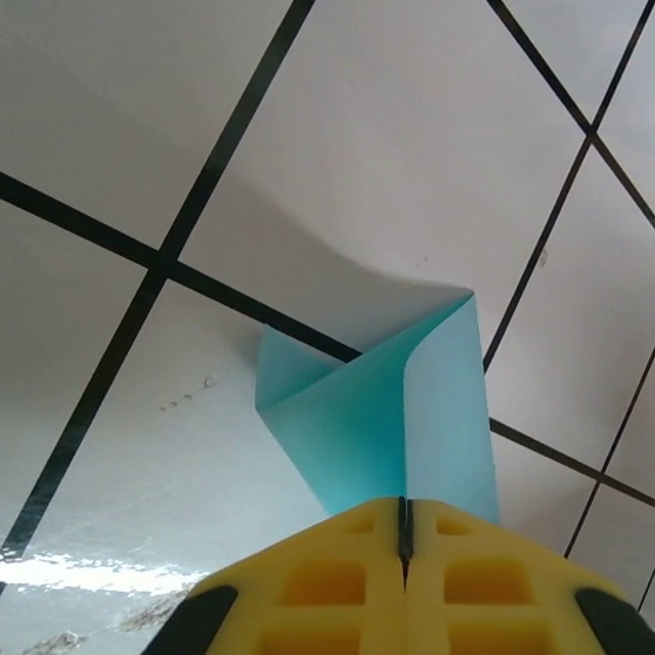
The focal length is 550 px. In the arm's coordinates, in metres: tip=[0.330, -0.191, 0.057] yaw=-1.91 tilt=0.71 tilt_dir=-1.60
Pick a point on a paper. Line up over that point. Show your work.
Paper: pixel (390, 424)
Spot straight below the gripper: (280, 434)
Offset right in the image ≈ 0.025 m
Offset up in the image ≈ -0.001 m
Image right, in the arm's axes = (cos(yaw), sin(yaw)) = (cos(-1.91), sin(-1.91)) = (-0.333, -0.943)
Image up, in the arm's axes = (-sin(yaw), cos(yaw)) = (0.943, -0.333)
Move = offset right × image right + offset up × image up = 0.025 × (-0.333, -0.943) + (-0.001) × (0.943, -0.333) = (-0.009, -0.023) m
New position = tip + move = (0.330, -0.191) + (-0.009, -0.023) = (0.321, -0.214) m
Length of the move = √((-0.009)² + (-0.023)²) = 0.025 m
Lined up already (within 0.02 m)? 0.025 ≥ 0.02, so no
